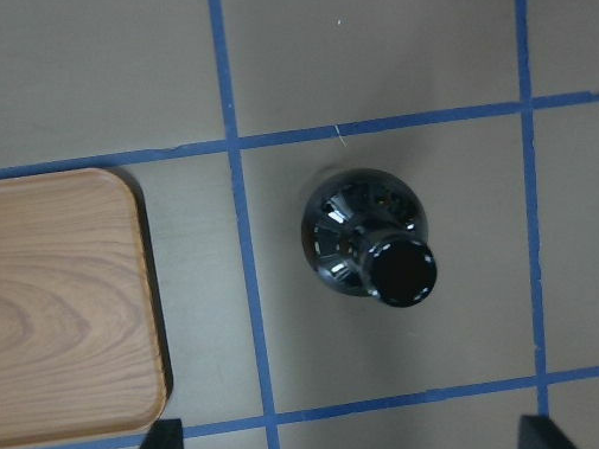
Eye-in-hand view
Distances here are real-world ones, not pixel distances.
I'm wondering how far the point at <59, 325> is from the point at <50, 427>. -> approximately 93 millimeters
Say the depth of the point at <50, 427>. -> approximately 474 millimeters
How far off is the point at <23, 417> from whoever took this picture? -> approximately 473 millimeters
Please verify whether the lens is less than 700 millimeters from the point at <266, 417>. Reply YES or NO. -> YES
